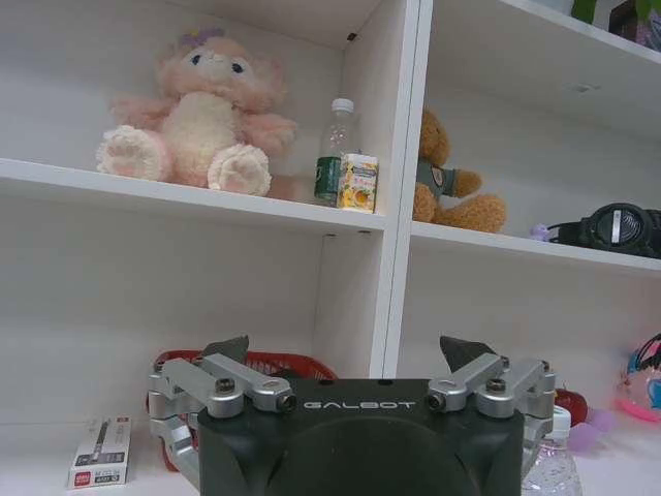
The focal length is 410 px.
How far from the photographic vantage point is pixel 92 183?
15.74 inches

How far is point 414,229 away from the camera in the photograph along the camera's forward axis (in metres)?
0.521

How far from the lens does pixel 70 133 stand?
23.71 inches

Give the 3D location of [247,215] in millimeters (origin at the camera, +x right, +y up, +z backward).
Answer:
(-95, 44, -496)

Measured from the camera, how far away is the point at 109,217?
2.028ft

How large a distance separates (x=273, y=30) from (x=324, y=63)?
10.3 cm

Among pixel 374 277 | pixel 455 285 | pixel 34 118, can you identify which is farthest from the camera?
pixel 455 285

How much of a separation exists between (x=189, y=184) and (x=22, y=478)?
39.0 cm

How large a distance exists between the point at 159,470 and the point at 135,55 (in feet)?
1.971

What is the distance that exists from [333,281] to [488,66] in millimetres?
488

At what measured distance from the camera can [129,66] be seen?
62.5cm

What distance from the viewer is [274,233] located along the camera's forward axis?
700mm

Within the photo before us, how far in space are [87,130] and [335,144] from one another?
377mm

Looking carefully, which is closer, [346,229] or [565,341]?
[346,229]

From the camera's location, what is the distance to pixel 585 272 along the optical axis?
933mm

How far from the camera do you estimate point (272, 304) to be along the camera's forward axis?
70.1 centimetres

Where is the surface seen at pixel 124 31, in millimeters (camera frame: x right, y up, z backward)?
(-310, 340, -621)

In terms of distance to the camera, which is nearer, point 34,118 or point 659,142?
point 34,118

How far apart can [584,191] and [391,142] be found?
0.671 m

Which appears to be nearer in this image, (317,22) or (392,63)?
(392,63)

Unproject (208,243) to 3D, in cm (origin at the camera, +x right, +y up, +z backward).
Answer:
(-19.2, 1.3, -66.5)

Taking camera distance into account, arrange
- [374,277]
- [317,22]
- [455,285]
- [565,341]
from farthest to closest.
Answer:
1. [565,341]
2. [455,285]
3. [317,22]
4. [374,277]

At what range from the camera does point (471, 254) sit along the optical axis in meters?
0.799
